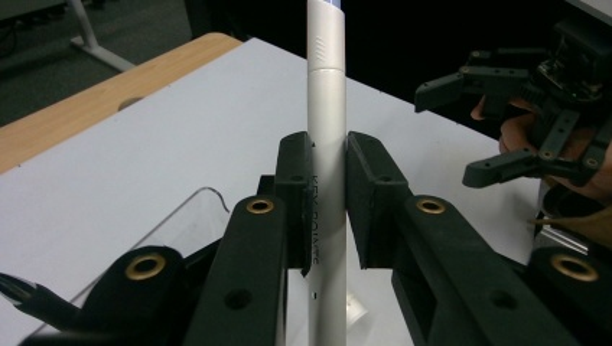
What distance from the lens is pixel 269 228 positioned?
66mm

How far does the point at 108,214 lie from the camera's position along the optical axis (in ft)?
0.992

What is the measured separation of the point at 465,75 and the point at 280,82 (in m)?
0.290

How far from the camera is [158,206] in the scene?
315mm

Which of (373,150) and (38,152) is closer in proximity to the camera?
(373,150)

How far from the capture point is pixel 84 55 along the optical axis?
62.10 inches

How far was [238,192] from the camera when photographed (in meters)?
0.339

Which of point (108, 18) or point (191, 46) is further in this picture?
point (108, 18)

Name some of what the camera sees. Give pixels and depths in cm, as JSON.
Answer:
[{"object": "long white marker", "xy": [328, 144], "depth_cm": 9.0}]

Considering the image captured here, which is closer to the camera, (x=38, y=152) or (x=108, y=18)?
(x=38, y=152)

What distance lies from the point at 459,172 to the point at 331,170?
0.364m

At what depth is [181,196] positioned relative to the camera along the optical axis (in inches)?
12.83

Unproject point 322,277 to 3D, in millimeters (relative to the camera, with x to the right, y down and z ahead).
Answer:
(5, 32, 95)

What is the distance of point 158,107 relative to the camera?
0.411m

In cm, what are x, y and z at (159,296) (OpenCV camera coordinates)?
(-2.3, 2.0, 5.0)

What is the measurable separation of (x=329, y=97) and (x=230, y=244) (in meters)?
0.050

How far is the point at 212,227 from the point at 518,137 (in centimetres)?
25.9

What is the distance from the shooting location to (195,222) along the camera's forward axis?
21.9cm
